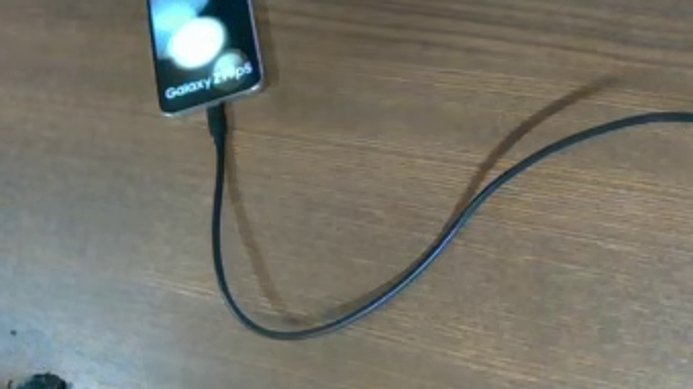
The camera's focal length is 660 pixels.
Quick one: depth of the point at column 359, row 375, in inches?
Maybe 14.2 inches.
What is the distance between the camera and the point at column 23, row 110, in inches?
Roughly 18.4 inches.
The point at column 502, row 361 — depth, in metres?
Roughly 0.341 metres from the viewpoint.
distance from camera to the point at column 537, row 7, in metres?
Somewhere near 0.375 metres.
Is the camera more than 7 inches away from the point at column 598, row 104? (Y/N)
Y.
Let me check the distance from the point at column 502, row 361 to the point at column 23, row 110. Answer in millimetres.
Somewhere around 358 millimetres.
